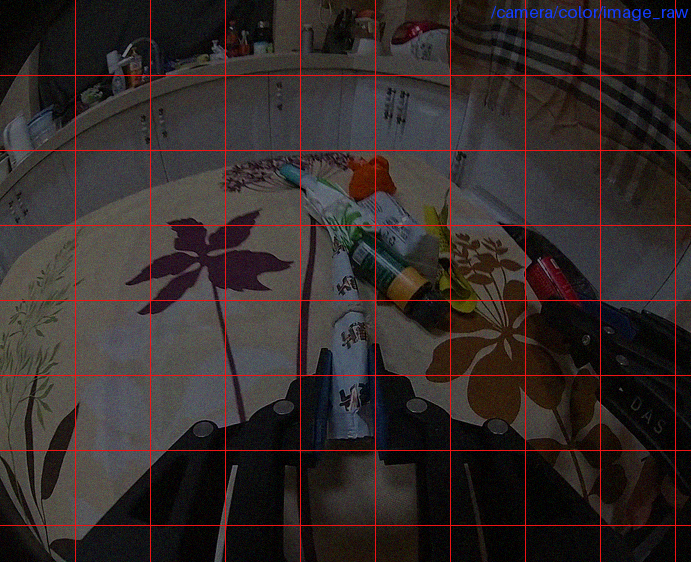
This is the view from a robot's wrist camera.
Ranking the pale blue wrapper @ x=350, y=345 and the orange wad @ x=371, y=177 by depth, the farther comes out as the orange wad.
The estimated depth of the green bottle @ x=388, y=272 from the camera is 152 mm.
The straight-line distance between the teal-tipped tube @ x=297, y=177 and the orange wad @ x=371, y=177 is 77 mm.
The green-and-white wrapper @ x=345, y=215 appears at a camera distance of 179 mm.
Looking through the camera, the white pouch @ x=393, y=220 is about 176 mm away.
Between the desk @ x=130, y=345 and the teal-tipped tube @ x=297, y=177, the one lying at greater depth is the teal-tipped tube.
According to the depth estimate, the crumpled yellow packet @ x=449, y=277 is 159 mm from the camera.
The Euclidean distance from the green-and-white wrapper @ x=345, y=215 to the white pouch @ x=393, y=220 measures 33 mm.
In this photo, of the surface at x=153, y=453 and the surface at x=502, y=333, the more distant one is the surface at x=502, y=333.
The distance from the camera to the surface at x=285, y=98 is 784 mm.
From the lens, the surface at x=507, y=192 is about 500 mm away.
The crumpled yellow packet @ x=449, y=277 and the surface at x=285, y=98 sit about 994 mm from each other.
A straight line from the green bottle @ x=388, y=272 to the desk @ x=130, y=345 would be 172 mm long.
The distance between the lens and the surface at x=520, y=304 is 167 mm.
